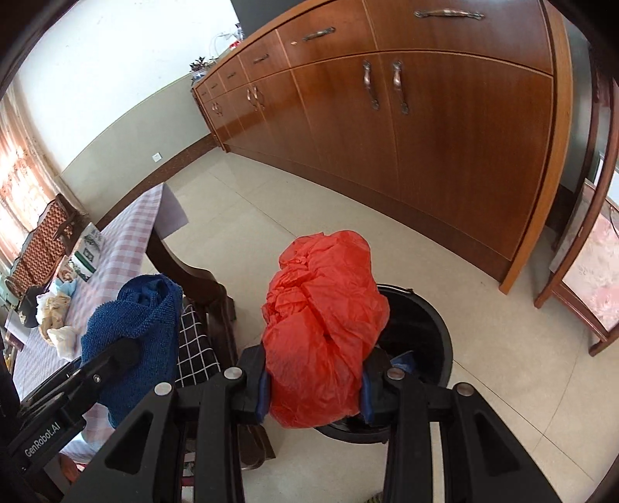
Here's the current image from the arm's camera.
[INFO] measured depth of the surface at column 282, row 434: 45.7 cm
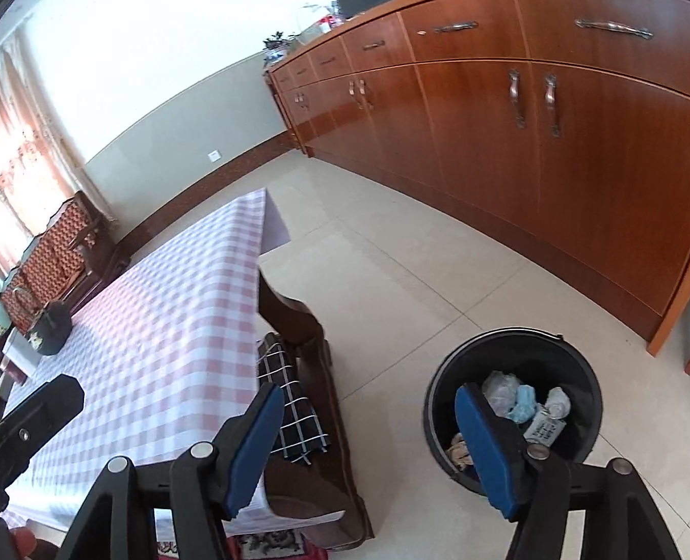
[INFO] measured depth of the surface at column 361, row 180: 155.8 cm
